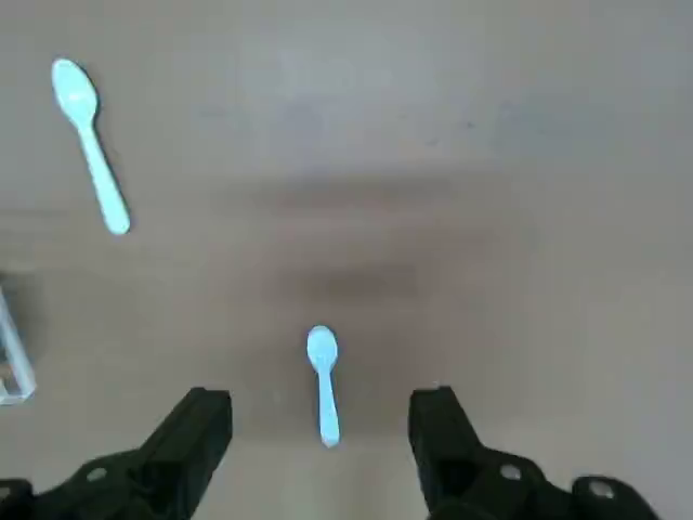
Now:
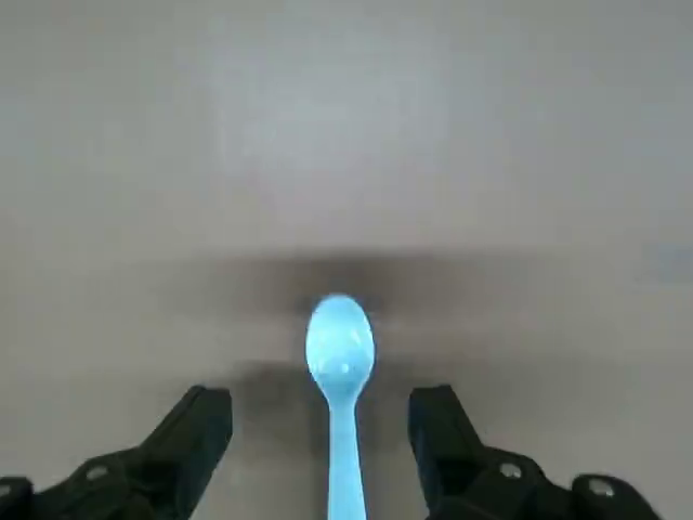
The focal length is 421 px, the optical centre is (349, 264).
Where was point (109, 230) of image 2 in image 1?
[216, 301]
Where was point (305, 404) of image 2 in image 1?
[308, 372]
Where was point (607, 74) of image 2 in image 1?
[438, 229]
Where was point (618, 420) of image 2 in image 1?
[452, 375]
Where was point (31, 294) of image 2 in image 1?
[181, 329]
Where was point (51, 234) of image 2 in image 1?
[189, 303]
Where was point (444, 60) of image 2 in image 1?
[364, 225]
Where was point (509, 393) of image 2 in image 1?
[401, 365]
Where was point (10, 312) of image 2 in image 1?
[171, 337]
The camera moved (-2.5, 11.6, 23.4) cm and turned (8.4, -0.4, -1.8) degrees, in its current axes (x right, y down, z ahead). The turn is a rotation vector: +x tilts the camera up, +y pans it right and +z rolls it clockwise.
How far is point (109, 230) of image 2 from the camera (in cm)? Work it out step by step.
In image 1: (216, 301)
Lens distortion: small
With the camera's turn undone = (216, 301) rotated by (-8.4, 0.4, 1.8) degrees = (214, 360)
Disparity in y = 360 − 230 = 130 px
Pixels from centre = 360 − 264 = 96 px
Depth = (focal length × move down − pixels from centre × move ahead) / disparity = (421 × 11.6 − 96 × 23.4) / 130 = (4883.6 − 2246.4) / 130 = 2637.2 / 130 = 20.3 cm
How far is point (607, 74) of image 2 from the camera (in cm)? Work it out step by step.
In image 1: (438, 229)
Lens distortion: small
With the camera's turn undone = (438, 229) rotated by (-8.4, 0.4, 1.8) degrees = (441, 294)
Disparity in y = 294 − 74 = 220 px
Pixels from centre = 294 − 264 = 30 px
Depth = (focal length × move down − pixels from centre × move ahead) / disparity = (421 × 11.6 − 30 × 23.4) / 220 = (4883.6 − 702) / 220 = 4181.6 / 220 = 19.0 cm
